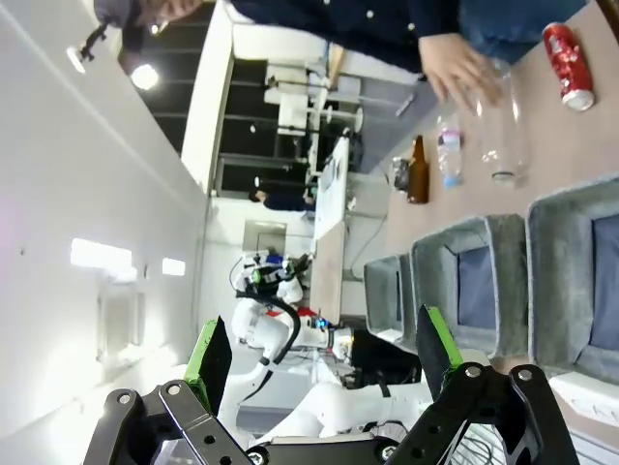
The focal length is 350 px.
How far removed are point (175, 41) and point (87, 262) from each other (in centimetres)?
419.3

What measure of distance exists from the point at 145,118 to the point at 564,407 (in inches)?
138.06

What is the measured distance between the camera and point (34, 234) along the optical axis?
5.033 feet

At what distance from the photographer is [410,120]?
328.6 cm

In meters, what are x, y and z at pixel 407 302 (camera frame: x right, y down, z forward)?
(0.231, 0.150, 0.798)

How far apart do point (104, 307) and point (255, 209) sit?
120.79 inches

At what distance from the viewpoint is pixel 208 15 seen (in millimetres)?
4614

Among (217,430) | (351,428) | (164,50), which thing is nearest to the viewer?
(217,430)

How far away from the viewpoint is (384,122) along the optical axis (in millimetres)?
4122

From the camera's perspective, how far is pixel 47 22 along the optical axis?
1302 millimetres

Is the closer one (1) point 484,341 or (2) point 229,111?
(1) point 484,341

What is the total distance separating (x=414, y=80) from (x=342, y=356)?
267.5cm

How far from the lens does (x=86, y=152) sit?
80.21 inches

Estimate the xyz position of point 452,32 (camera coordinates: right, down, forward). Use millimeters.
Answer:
(233, -337, 470)

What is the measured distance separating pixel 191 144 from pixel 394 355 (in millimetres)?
4249

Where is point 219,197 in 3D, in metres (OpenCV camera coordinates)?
(-1.374, -0.636, 5.173)

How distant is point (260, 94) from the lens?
5.187m

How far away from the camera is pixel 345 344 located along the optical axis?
2.003 m

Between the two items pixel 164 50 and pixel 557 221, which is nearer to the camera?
pixel 557 221

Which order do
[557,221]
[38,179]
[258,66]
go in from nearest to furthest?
[557,221] < [38,179] < [258,66]

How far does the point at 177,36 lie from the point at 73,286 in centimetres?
448.7

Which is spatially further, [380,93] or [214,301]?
[214,301]

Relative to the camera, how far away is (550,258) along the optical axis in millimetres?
373
